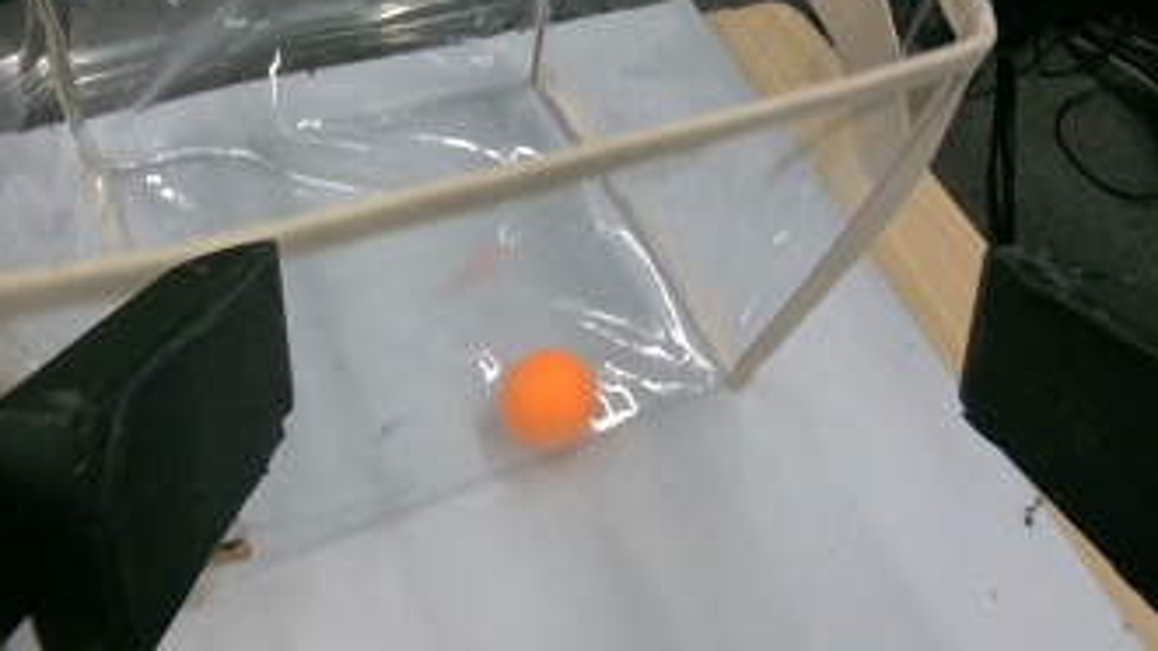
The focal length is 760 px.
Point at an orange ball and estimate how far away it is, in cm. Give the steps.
Location: (544, 404)
Edge pixels: (545, 351), (545, 449)
Span in the image = 449 - 351 = 98 px
Real span ≈ 4.1 cm
Distance = focal length · real span / span in the image = 760 · 4.1 / 98 = 31.8 cm
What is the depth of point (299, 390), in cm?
32.4
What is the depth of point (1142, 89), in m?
1.517
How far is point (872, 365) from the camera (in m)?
0.374
